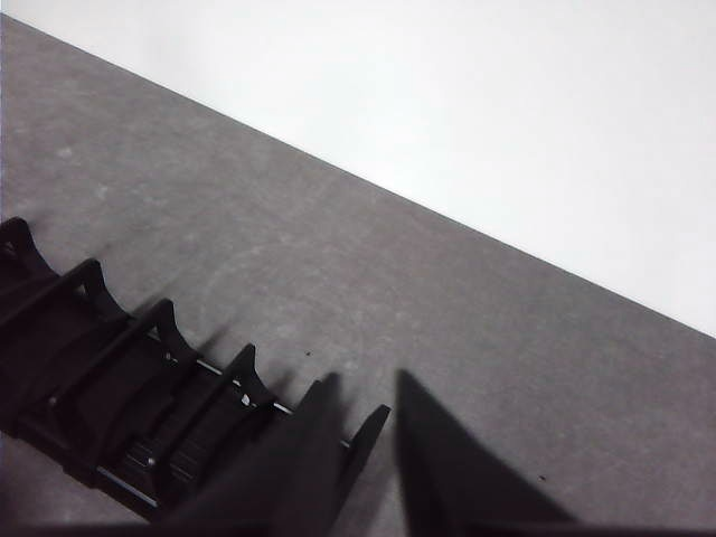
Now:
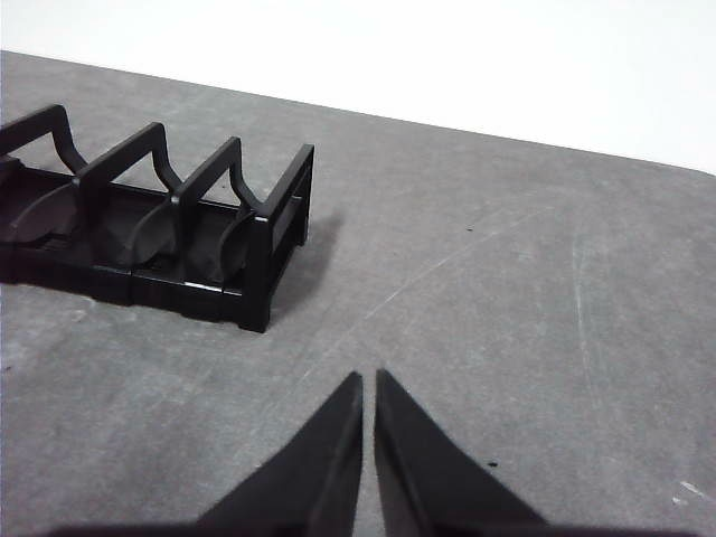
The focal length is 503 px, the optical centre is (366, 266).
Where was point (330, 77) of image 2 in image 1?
[457, 192]
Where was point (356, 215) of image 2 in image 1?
hidden
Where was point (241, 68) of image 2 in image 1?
[370, 160]
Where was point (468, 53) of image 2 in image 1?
[617, 211]
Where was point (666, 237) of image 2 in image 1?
out of view
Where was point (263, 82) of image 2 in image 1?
[388, 177]
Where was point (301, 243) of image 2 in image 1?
[358, 473]
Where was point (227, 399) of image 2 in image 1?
out of view
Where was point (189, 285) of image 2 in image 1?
out of view
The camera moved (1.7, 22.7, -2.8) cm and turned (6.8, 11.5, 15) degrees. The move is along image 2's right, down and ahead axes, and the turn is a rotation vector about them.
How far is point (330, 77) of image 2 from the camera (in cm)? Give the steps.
Same point in image 1: (457, 192)
Lens distortion: small
Without the rotation = (457, 192) rotated by (-6.8, -11.5, -15) degrees = (342, 245)
Disparity in y = 245 − 77 = 168 px
Pixels from centre = 245 − 266 = -21 px
Depth = (focal length × move down − pixels from centre × move ahead) ÷ disparity = (503 × 22.7 − (-21) × (-2.8)) ÷ 168 = (11418.1 − 58.8) ÷ 168 = 11359.3 ÷ 168 = 67.6 cm
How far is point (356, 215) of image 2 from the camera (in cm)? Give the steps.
Same point in image 1: hidden, so can't triangulate
Depth by eye ≈ 44.6 cm
